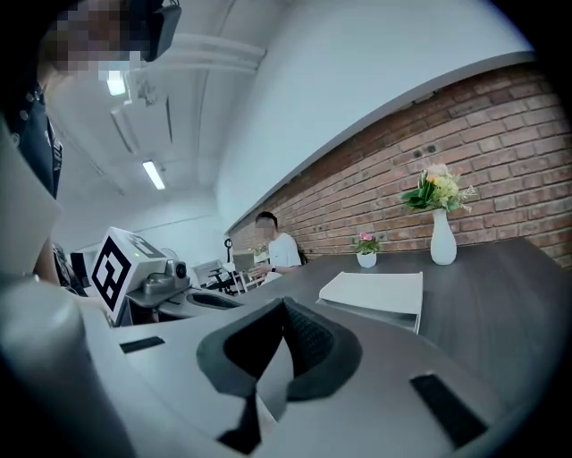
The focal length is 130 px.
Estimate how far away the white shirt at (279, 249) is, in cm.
121.2
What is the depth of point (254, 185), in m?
1.49
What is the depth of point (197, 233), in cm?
334.6
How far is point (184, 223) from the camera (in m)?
3.21
